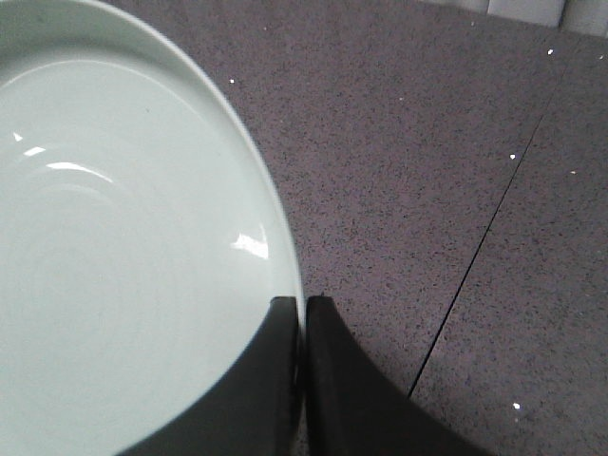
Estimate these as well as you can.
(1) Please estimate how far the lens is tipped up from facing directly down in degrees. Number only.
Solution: 35
